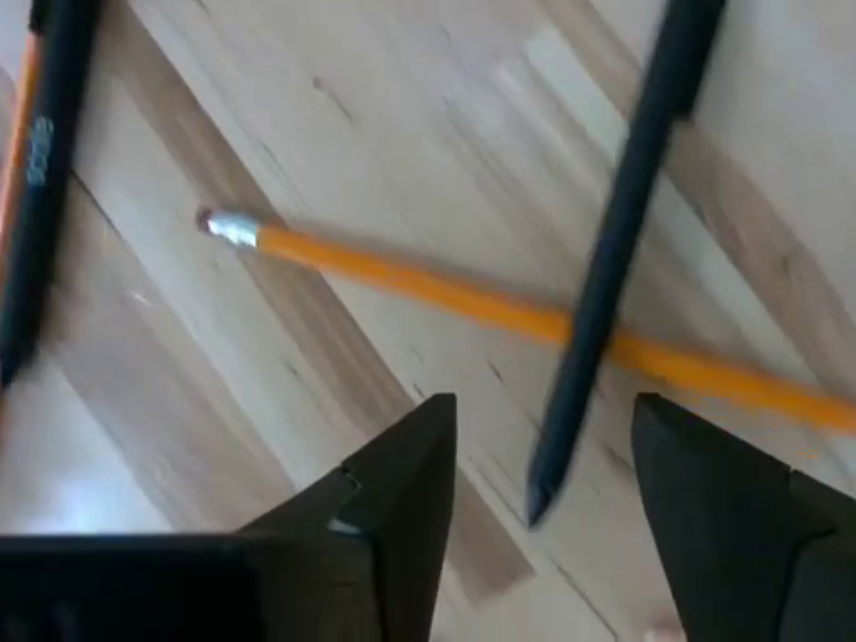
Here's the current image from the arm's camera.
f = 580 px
| camera-to-black pen near (677, 65) distance (cm) | 13.2 |
| left or right from the jaws to the black pen near (677, 65) | right |
| left or right from the jaws to the orange pencil near (689, 371) | right |
